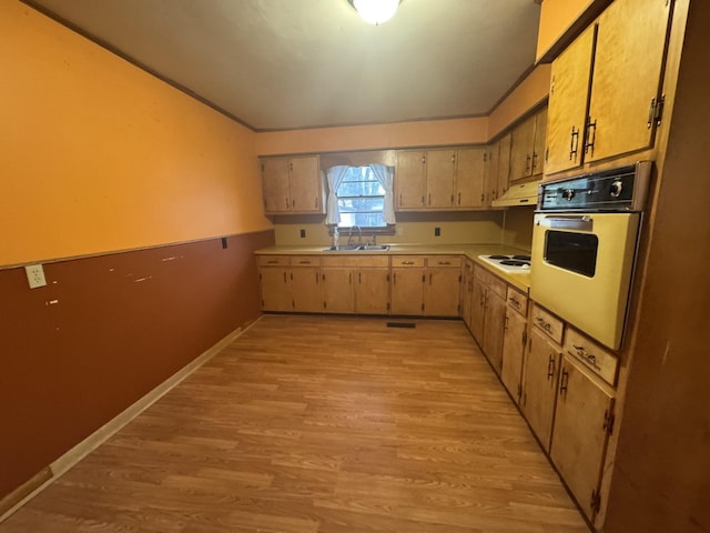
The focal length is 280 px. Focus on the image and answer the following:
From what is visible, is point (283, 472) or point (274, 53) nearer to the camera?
point (283, 472)

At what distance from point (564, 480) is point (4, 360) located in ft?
9.05

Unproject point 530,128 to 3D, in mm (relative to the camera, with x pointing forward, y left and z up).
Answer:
(2387, -1521, 1195)

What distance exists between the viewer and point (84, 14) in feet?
5.02

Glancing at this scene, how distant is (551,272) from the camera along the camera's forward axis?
1389 millimetres

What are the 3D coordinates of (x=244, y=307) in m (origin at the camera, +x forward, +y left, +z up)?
(3.38, 1.35, -0.50)

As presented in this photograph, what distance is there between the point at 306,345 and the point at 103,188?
6.87 ft

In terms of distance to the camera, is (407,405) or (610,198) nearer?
(610,198)

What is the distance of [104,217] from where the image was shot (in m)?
1.76

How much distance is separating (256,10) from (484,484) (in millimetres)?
2837

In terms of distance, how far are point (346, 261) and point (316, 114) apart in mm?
1740

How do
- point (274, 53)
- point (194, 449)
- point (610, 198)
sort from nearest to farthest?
1. point (610, 198)
2. point (194, 449)
3. point (274, 53)

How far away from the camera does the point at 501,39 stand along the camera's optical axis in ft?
6.01

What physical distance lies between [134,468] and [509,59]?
3.63 metres

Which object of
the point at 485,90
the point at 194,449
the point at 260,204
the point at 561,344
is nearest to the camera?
the point at 561,344

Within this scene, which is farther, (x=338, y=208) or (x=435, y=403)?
(x=338, y=208)

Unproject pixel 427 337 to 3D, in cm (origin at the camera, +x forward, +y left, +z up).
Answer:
(307, -81, -78)

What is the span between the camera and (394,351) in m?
2.77

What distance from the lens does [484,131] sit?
3299 millimetres

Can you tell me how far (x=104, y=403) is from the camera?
5.80 ft

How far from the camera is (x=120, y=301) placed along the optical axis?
6.09 feet

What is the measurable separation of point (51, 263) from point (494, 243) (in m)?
4.26

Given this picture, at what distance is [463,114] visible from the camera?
324cm
